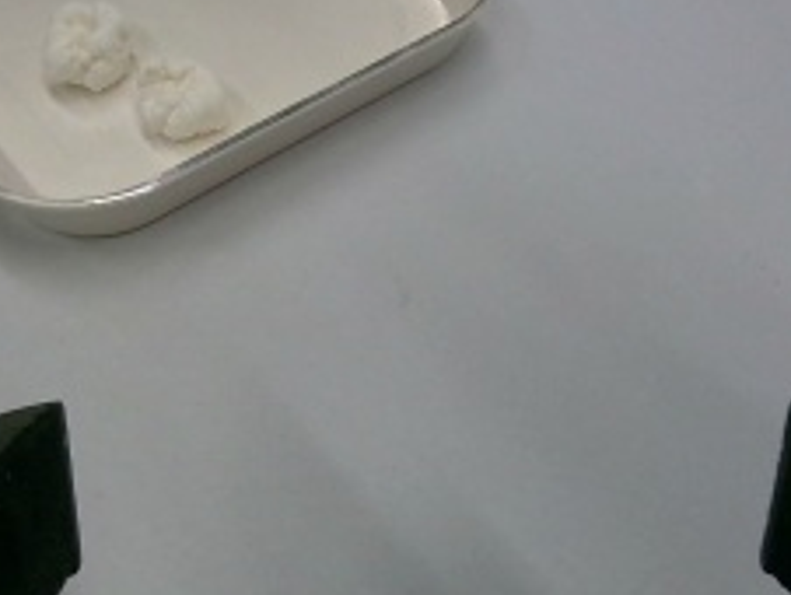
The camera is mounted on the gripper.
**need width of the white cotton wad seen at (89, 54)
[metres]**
Something like 0.020 meters.

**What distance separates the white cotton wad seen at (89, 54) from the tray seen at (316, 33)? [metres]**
My estimate is 0.063 meters.

